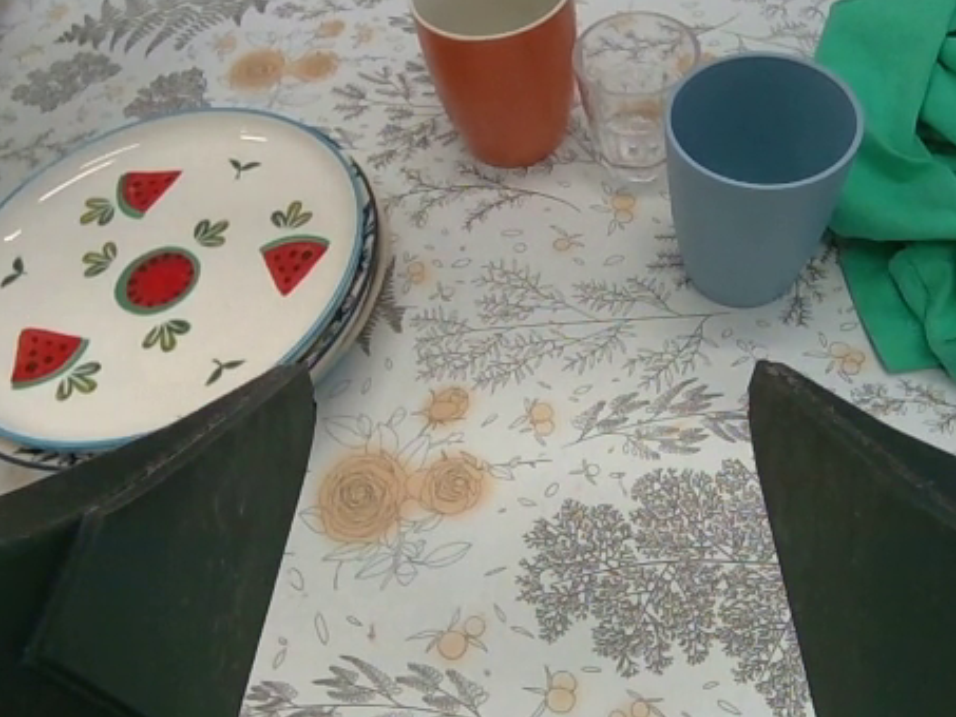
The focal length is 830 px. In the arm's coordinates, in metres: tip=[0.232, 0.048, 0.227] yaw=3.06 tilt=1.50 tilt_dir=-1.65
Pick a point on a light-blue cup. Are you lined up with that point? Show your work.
Light-blue cup: pixel (762, 125)
Spot straight below the gripper: (598, 648)
Gap right in the image ≈ 0.087 m
Gap up in the image ≈ 0.204 m
Image right, in the arm's axes = (cos(yaw), sin(yaw)) = (cos(3.06), sin(3.06)) = (-0.997, 0.082)
Image up, in the arm's axes = (-sin(yaw), cos(yaw)) = (-0.082, -0.997)
Move = gap right × image right + gap up × image up = 0.087 × (-0.997, 0.082) + 0.204 × (-0.082, -0.997) = (-0.103, -0.196) m
Target = tip + move = (0.232, 0.048) + (-0.103, -0.196) = (0.129, -0.148) m
Distance to move = √((-0.103)² + (-0.196)²) = 0.221 m
Lined up (within 0.02 m)? 0.221 ≥ 0.02, so no
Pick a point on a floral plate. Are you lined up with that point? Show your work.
Floral plate: pixel (178, 258)
Spot straight below the gripper: (598, 648)
Gap right in the image ≈ -0.199 m
Gap up in the image ≈ 0.176 m
Image right, in the arm's axes = (cos(yaw), sin(yaw)) = (cos(3.06), sin(3.06)) = (-0.997, 0.082)
Image up, in the arm's axes = (-sin(yaw), cos(yaw)) = (-0.082, -0.997)
Move = gap right × image right + gap up × image up = -0.199 × (-0.997, 0.082) + 0.176 × (-0.082, -0.997) = (0.184, -0.192) m
Target = tip + move = (0.232, 0.048) + (0.184, -0.192) = (0.416, -0.144) m
Distance to move = √(0.184² + (-0.192)²) = 0.266 m
Lined up (within 0.02 m)? 0.266 ≥ 0.02, so no
